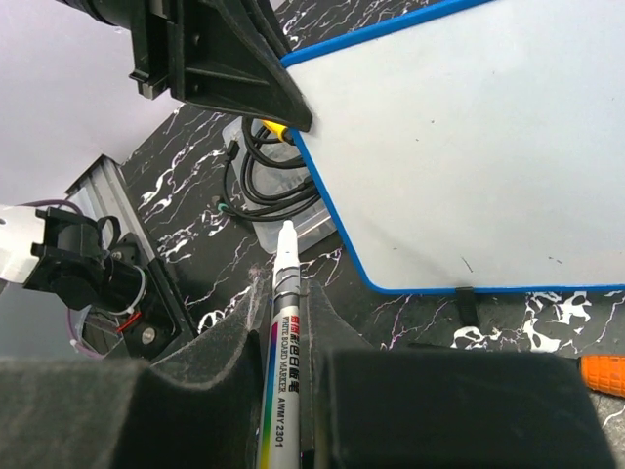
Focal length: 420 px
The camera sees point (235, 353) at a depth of 8.0cm.
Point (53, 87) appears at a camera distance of 62.1cm.
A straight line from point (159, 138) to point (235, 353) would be 66.3cm long.
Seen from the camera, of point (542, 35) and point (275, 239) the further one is point (275, 239).
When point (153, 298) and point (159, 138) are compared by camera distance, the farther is point (159, 138).
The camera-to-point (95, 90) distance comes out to 65.4cm.
